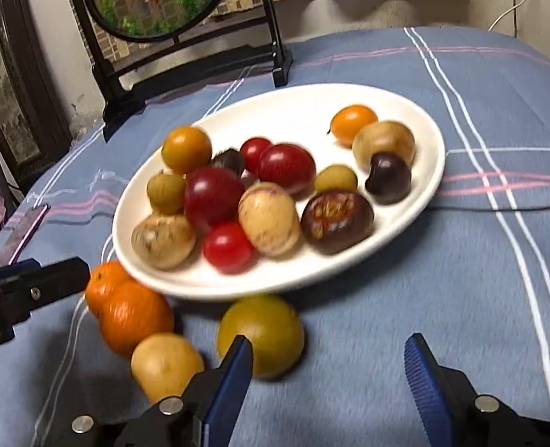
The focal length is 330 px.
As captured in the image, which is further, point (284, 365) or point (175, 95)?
point (175, 95)

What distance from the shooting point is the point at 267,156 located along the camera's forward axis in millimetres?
218

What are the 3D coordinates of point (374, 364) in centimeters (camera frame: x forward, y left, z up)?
(13.3, -4.4, -6.3)

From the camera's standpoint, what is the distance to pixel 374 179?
0.625ft

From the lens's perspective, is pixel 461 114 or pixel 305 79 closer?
pixel 461 114

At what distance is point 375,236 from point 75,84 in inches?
68.80

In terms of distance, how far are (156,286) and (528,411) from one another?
19.0 centimetres

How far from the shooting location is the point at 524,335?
113mm

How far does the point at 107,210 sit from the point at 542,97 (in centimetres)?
47.5

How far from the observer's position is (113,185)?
35.4 cm

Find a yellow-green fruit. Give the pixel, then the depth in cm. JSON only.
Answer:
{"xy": [262, 335], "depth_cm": 13.2}

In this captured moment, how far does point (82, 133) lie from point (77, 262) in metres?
1.594

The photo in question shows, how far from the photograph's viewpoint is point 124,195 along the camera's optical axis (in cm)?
26.1

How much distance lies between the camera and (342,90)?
0.978ft

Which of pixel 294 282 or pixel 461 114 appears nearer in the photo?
pixel 294 282

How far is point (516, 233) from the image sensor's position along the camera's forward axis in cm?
15.3

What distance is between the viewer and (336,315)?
15.8 centimetres

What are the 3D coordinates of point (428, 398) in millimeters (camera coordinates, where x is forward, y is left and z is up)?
(77, -43, -51)
